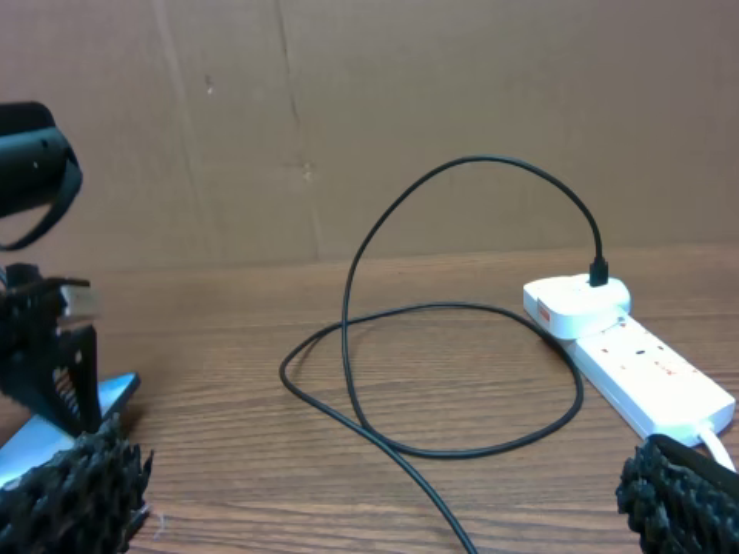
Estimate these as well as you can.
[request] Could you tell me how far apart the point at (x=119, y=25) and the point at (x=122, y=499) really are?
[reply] About 0.626m.
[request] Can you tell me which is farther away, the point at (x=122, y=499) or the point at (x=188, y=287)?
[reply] The point at (x=188, y=287).
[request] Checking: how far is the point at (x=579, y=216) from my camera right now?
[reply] About 0.582m.
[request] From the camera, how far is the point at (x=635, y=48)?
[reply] About 0.499m.
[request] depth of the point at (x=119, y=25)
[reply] About 0.571m.
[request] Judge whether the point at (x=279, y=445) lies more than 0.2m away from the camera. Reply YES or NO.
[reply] YES.
